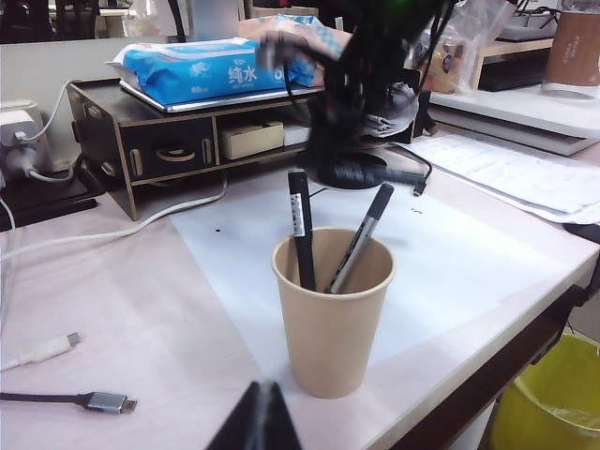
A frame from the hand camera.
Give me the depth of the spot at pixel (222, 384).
28.7 cm
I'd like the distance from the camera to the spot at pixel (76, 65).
57.8 cm
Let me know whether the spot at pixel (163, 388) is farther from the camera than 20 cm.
yes
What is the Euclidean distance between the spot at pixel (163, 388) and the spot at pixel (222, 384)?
3.9 cm
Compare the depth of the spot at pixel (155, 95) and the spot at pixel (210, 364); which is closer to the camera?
the spot at pixel (210, 364)
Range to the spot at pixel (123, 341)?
31.8 cm
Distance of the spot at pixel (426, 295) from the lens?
37.4 cm
